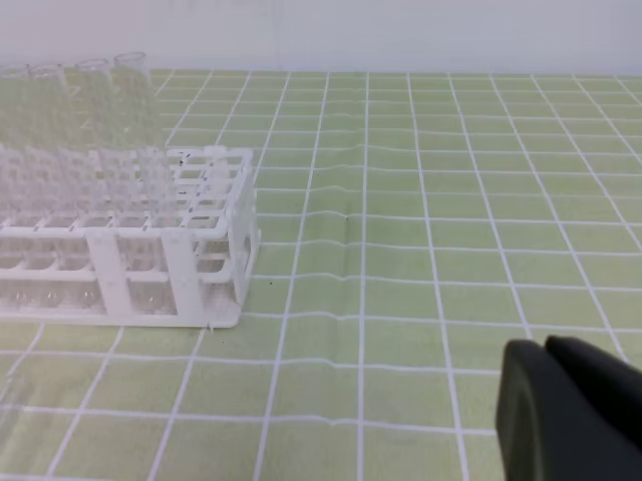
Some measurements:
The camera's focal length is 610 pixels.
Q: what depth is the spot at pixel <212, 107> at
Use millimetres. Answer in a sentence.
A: In camera coordinates, the spot at pixel <212, 107> has a depth of 658 millimetres.
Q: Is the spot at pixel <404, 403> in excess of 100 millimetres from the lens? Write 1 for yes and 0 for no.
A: 1
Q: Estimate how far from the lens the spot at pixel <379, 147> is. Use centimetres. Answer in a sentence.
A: The z-distance from the camera to the spot at pixel <379, 147> is 57.1 centimetres.
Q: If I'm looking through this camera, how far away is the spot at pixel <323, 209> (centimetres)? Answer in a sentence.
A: The depth of the spot at pixel <323, 209> is 47.5 centimetres.
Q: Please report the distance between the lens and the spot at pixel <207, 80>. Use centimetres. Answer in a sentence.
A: The spot at pixel <207, 80> appears at a camera distance of 72.7 centimetres.
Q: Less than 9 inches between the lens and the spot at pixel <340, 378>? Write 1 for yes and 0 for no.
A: 0
